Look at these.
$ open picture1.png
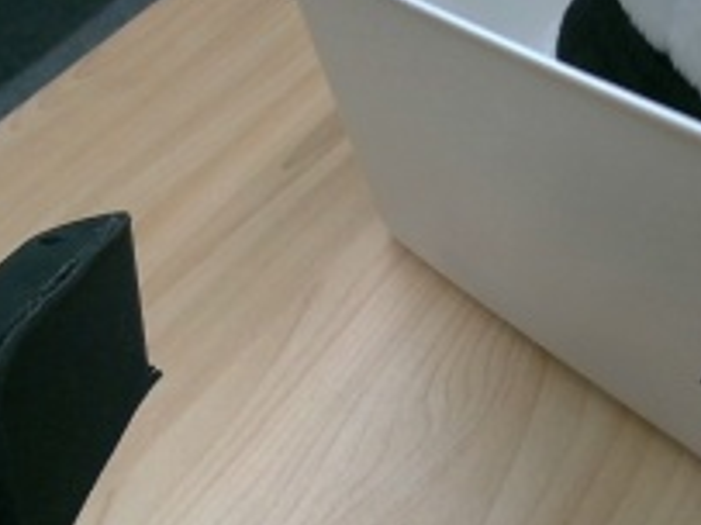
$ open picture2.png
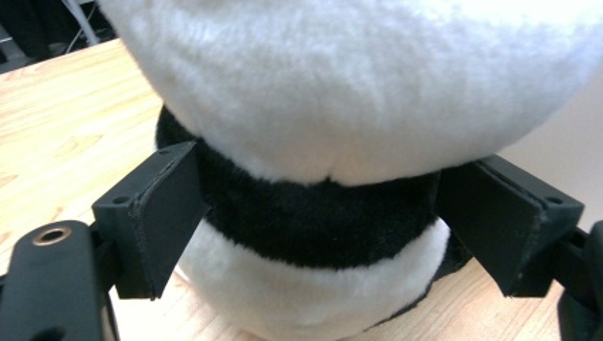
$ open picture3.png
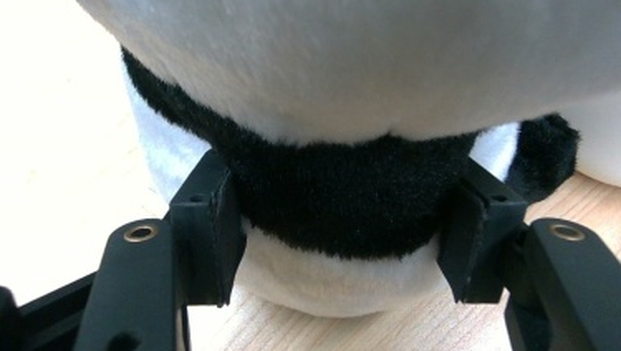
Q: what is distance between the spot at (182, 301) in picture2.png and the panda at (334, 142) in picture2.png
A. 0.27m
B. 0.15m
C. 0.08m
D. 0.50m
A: B
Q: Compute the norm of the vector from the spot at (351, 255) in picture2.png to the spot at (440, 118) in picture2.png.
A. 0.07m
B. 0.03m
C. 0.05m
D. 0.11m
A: C
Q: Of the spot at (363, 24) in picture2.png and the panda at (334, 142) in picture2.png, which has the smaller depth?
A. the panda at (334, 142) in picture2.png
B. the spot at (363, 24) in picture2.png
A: B
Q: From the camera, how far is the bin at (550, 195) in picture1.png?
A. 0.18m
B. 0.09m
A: A
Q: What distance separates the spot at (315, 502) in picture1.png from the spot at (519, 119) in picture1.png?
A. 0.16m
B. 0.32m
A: A
